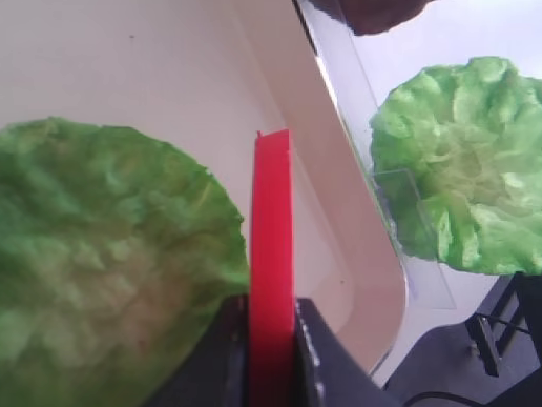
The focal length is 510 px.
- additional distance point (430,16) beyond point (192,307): 14 cm.
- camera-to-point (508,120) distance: 23 cm.
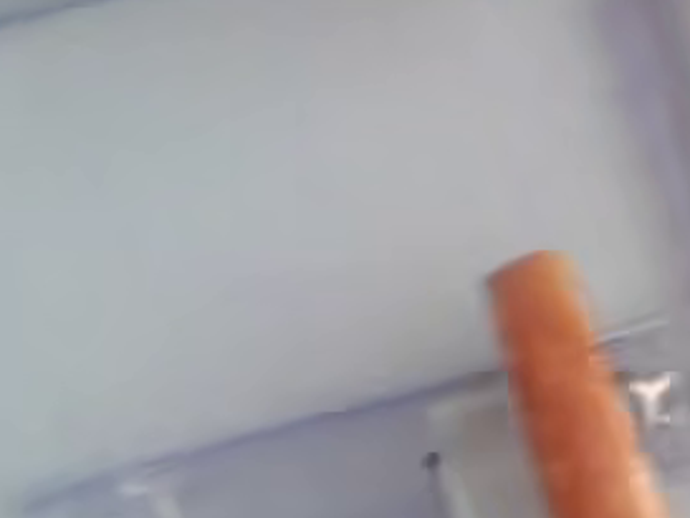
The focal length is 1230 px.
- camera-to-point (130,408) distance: 27 cm.
